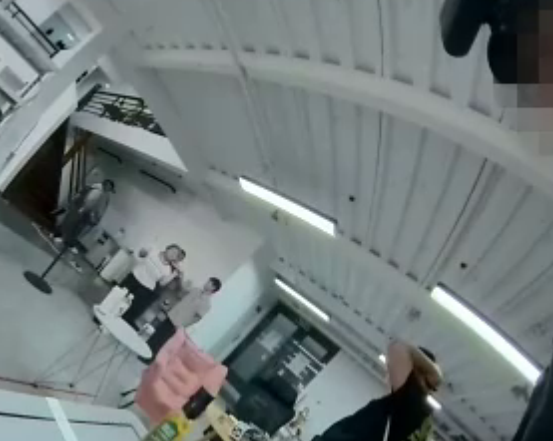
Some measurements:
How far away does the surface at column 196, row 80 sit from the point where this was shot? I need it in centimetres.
Roughly 320.3cm from the viewpoint.

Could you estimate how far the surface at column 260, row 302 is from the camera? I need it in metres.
Its depth is about 4.452m.

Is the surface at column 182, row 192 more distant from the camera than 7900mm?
no

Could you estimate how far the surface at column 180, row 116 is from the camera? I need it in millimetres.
The camera is 3904mm from the surface at column 180, row 116.

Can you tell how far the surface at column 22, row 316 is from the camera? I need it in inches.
Approximately 68.3in.

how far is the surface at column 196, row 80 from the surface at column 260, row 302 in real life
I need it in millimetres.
approx 3011mm

